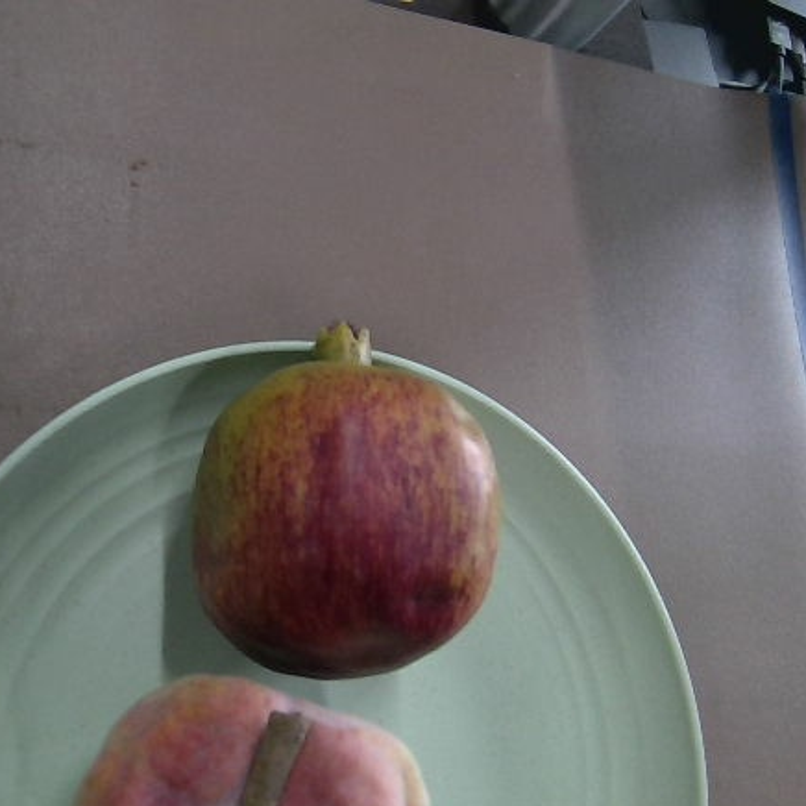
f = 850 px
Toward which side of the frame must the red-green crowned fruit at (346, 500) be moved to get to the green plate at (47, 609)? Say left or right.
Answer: left
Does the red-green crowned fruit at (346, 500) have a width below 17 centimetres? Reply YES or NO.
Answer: YES
